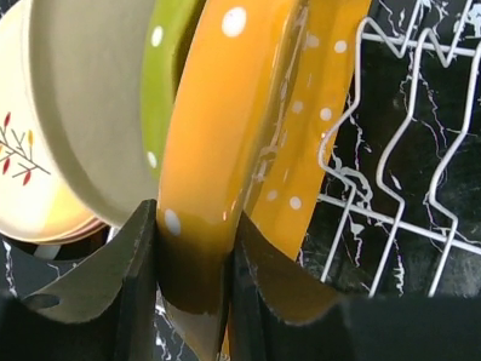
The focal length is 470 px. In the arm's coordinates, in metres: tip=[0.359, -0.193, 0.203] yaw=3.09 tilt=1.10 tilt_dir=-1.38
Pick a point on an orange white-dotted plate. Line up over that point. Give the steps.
Orange white-dotted plate: pixel (273, 78)
Spot straight below the gripper: (286, 227)
Error right in the image ≈ 0.040 m (measured in the arm's xy plane; from this camera angle, the point appears left of the landing spot)
Error up in the image ≈ 0.024 m
Image right, in the arm's axes = (cos(yaw), sin(yaw)) = (cos(3.09), sin(3.09)) = (-0.999, 0.052)
Image up, in the arm's axes = (-sin(yaw), cos(yaw)) = (-0.052, -0.999)
Move = error right × image right + error up × image up = 0.040 × (-0.999, 0.052) + 0.024 × (-0.052, -0.999) = (-0.041, -0.022) m
Goal = tip + move = (0.359, -0.193) + (-0.041, -0.022) = (0.318, -0.215) m
Length of the move = √((-0.041)² + (-0.022)²) = 0.047 m
Lined up before the move (within 0.02 m)? 0.047 ≥ 0.02, so no
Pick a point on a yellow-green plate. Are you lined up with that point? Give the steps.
Yellow-green plate: pixel (188, 5)
Spot straight below the gripper: (286, 227)
Error right in the image ≈ -0.003 m
Error up in the image ≈ 0.070 m
Image right, in the arm's axes = (cos(yaw), sin(yaw)) = (cos(3.09), sin(3.09)) = (-0.999, 0.052)
Image up, in the arm's axes = (-sin(yaw), cos(yaw)) = (-0.052, -0.999)
Move = error right × image right + error up × image up = -0.003 × (-0.999, 0.052) + 0.070 × (-0.052, -0.999) = (-0.001, -0.070) m
Goal = tip + move = (0.359, -0.193) + (-0.001, -0.070) = (0.358, -0.263) m
Length of the move = √((-0.001)² + (-0.070)²) = 0.070 m
Lined up (within 0.02 m)? 0.070 ≥ 0.02, so no
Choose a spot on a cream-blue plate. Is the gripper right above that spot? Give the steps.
Cream-blue plate: pixel (97, 41)
Spot straight below the gripper: (286, 227)
Error right in the image ≈ -0.058 m
Error up in the image ≈ 0.077 m
Image right, in the arm's axes = (cos(yaw), sin(yaw)) = (cos(3.09), sin(3.09)) = (-0.999, 0.052)
Image up, in the arm's axes = (-sin(yaw), cos(yaw)) = (-0.052, -0.999)
Move = error right × image right + error up × image up = -0.058 × (-0.999, 0.052) + 0.077 × (-0.052, -0.999) = (0.054, -0.080) m
Goal = tip + move = (0.359, -0.193) + (0.054, -0.080) = (0.413, -0.273) m
Length of the move = √(0.054² + (-0.080)²) = 0.097 m
Lined up (within 0.02 m)? 0.097 ≥ 0.02, so no
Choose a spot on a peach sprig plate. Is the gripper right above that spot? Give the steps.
Peach sprig plate: pixel (6, 156)
Spot straight below the gripper: (286, 227)
Error right in the image ≈ -0.240 m
Error up in the image ≈ 0.058 m
Image right, in the arm's axes = (cos(yaw), sin(yaw)) = (cos(3.09), sin(3.09)) = (-0.999, 0.052)
Image up, in the arm's axes = (-sin(yaw), cos(yaw)) = (-0.052, -0.999)
Move = error right × image right + error up × image up = -0.240 × (-0.999, 0.052) + 0.058 × (-0.052, -0.999) = (0.237, -0.070) m
Goal = tip + move = (0.359, -0.193) + (0.237, -0.070) = (0.596, -0.263) m
Length of the move = √(0.237² + (-0.070)²) = 0.247 m
Lined up (within 0.02 m)? 0.247 ≥ 0.02, so no
